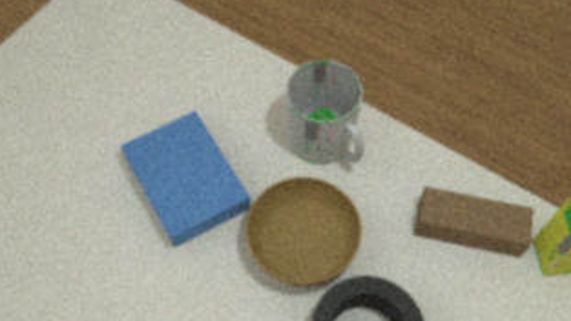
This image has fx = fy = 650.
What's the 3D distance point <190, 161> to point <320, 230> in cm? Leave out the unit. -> 17
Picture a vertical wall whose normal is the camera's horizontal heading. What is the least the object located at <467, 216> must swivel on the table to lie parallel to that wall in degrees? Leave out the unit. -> 13
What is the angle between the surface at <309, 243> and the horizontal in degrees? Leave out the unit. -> 0
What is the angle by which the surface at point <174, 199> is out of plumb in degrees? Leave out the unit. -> 90
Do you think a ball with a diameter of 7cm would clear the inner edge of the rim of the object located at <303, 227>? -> Yes
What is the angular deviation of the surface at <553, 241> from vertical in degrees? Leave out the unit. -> 0
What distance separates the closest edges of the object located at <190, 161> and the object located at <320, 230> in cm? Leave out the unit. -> 1
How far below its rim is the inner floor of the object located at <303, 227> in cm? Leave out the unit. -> 3
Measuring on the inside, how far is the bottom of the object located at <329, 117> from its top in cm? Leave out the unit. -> 9
